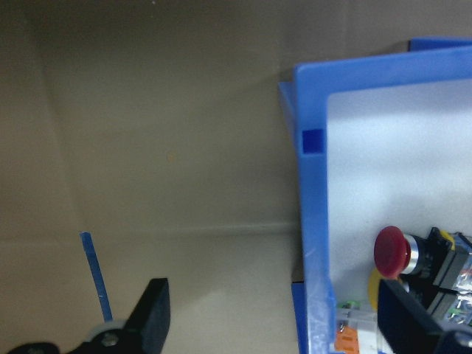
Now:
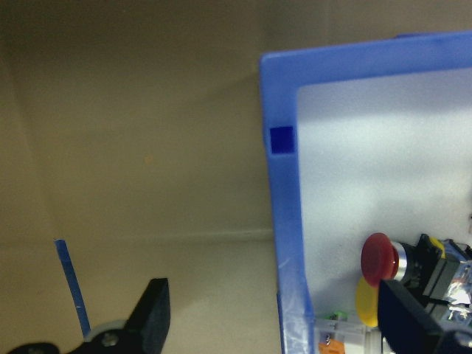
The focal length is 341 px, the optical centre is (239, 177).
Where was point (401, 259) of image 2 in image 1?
[413, 251]
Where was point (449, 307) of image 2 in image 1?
[458, 297]
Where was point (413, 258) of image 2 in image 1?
[424, 250]
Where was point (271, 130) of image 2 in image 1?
[304, 132]
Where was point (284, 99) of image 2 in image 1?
[316, 105]
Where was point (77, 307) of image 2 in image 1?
[100, 296]
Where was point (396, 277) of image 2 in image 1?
[407, 268]
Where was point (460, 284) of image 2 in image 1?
[469, 274]
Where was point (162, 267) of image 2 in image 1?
[182, 259]
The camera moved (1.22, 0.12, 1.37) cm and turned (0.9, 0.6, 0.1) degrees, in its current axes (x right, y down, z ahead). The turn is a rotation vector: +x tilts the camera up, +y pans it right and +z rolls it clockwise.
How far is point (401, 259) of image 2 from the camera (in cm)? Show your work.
In image 1: (413, 251)
Lens distortion: small
Without the rotation = (413, 251) rotated by (-0.9, -0.6, -0.1) degrees = (409, 256)
Shift in x = 409 − 401 = 8 px, too small to triangulate
Depth ≈ 22.6 cm
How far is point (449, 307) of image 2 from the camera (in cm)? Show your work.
In image 1: (458, 297)
Lens distortion: small
Without the rotation = (458, 297) rotated by (-0.9, -0.6, -0.1) degrees = (454, 302)
Shift in x = 454 − 449 = 5 px, too small to triangulate
Depth ≈ 23.6 cm
